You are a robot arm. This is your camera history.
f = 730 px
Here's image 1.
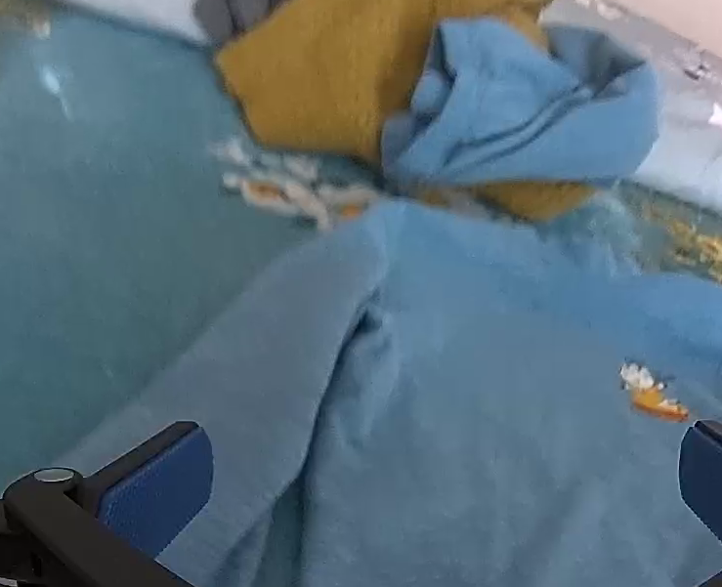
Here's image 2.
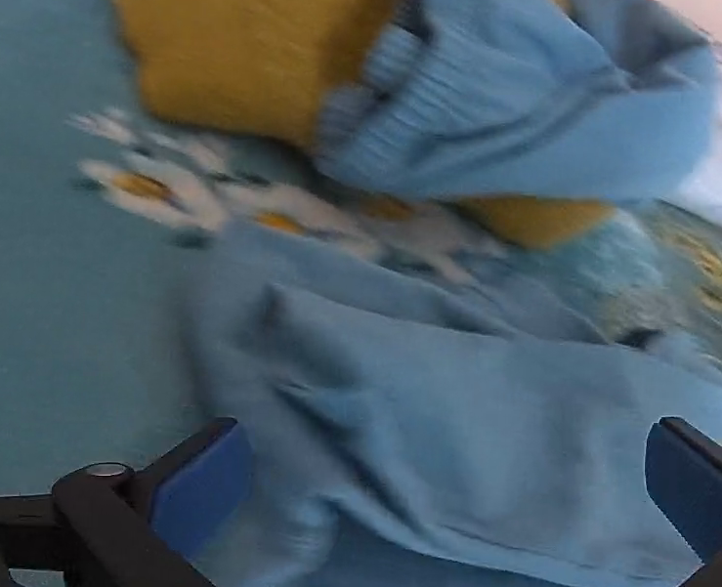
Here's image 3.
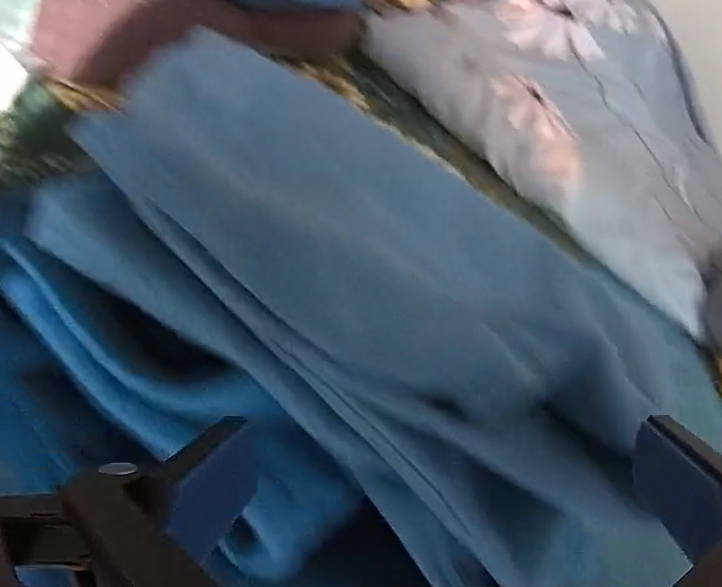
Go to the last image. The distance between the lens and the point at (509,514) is 194 millimetres.
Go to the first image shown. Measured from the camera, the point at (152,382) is 320 millimetres away.
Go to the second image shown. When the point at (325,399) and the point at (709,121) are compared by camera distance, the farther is the point at (709,121).
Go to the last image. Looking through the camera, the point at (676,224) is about 804 millimetres away.
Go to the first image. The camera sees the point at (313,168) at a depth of 534 millimetres.
